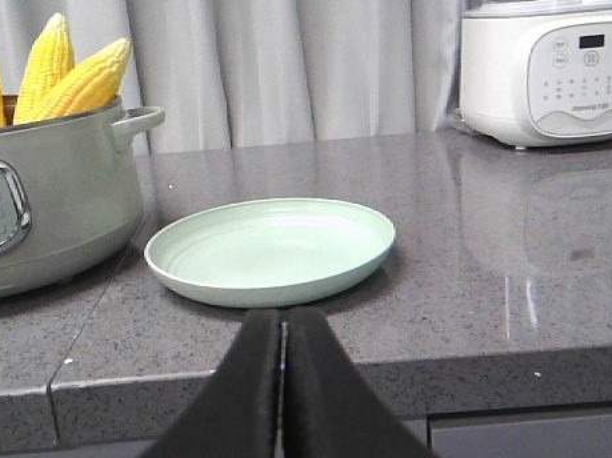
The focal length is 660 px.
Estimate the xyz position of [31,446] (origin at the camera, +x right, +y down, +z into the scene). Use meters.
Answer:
(-0.165, 0.131, 0.402)

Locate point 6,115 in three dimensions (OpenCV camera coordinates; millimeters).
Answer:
(-287, -109, 622)

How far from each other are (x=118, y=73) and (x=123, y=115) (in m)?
0.036

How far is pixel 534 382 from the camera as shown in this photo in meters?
0.406

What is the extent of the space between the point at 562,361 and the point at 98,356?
283mm

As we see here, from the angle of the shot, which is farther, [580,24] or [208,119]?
[208,119]

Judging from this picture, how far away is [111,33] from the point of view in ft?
3.038

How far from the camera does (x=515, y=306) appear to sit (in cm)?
44.8

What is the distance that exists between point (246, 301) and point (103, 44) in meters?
0.631

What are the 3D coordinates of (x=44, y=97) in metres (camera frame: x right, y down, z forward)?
(-0.218, -0.110, 0.543)

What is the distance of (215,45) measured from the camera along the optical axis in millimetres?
945

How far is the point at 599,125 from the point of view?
0.800 m

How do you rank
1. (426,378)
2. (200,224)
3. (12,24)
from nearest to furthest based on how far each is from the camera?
(426,378)
(200,224)
(12,24)

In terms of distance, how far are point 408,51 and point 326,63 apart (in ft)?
0.401

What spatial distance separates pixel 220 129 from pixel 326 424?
935mm

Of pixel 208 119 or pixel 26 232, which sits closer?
pixel 26 232

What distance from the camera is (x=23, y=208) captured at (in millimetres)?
466

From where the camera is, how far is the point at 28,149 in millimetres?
466

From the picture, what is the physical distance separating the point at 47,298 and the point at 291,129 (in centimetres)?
55.8

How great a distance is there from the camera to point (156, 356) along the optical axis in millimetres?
417

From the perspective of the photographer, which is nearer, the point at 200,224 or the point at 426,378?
the point at 426,378

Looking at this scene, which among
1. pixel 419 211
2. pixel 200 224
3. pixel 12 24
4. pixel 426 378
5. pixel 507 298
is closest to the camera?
pixel 426 378

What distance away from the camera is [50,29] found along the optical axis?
24.46 inches
